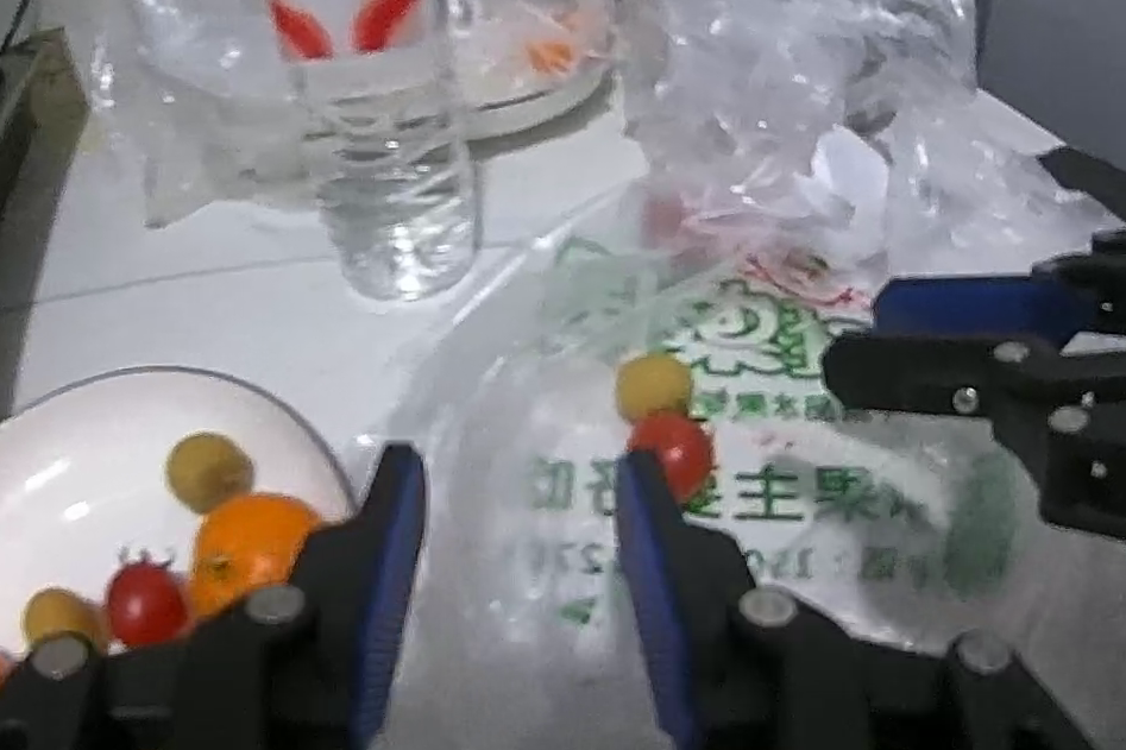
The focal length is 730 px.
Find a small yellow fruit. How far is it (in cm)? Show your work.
Location: (653, 380)
Opposite edges: (615, 394), (692, 379)
Size in pixels = sqrt((692 - 615)^2 + (394 - 379)^2) = 78 px
Real size ≈ 2.6 cm
Distance = focal length * real size / size in pixels = 730 * 2.6 / 78 = 24.3 cm
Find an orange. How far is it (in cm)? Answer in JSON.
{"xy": [251, 541], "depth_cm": 16.6}
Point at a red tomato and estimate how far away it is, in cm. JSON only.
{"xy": [145, 600], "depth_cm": 16.8}
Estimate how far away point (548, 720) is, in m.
0.166
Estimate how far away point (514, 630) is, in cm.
18.7
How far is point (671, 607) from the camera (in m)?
0.080
